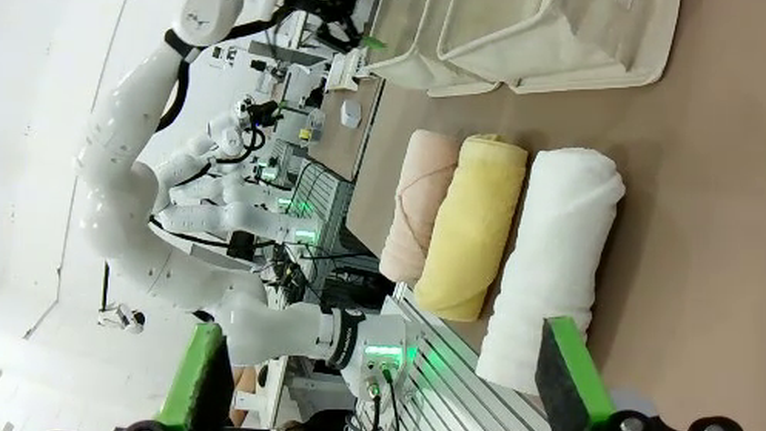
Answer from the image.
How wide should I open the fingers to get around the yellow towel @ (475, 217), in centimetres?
8 centimetres
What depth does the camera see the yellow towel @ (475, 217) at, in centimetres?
61 centimetres
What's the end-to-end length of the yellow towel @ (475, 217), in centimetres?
21 centimetres
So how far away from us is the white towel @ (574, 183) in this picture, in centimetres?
44 centimetres
